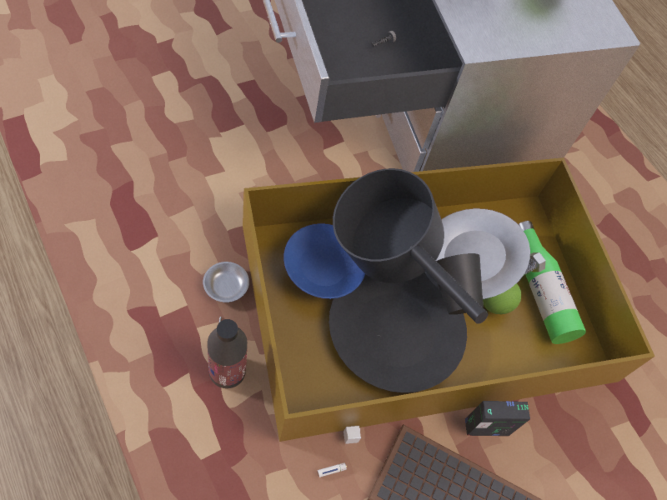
- Compute the depth of the battery at (332,470) in camera coordinates. Use inches.
= 41.4
- Estimate the distance between the camera and the bottle at (553,295). Use inches.
= 47.4
- Say whether point (366,397) is located less than 27 inches from the camera that shot this. (yes/no)
= no
- Please report the distance between the lens and point (391,305). Use inches.
= 47.8
- Which is closest to the camera between point (614,48) and point (618,94)?
= point (614,48)
- Quick one: depth of the box at (497,418) in inches?
= 40.9
